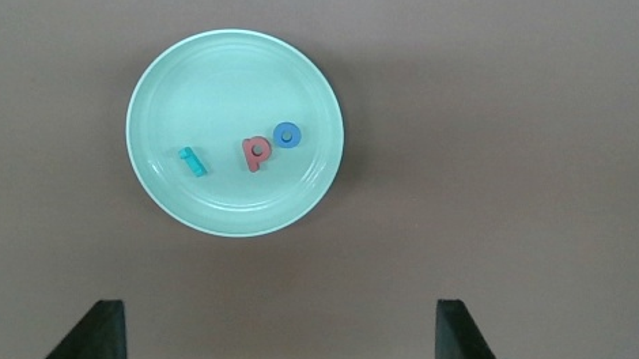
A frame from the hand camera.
Q: For the green plate near (230, 72), what's the left/right correction for the gripper?
A: 6.9 cm left
Q: Please estimate how far the green plate near (230, 72) lies ahead of the gripper tips along its pointing axis.
A: approx. 33.2 cm
Q: To have my jaws aim straight at the green plate near (230, 72), which way in my camera view: up or down?
A: up
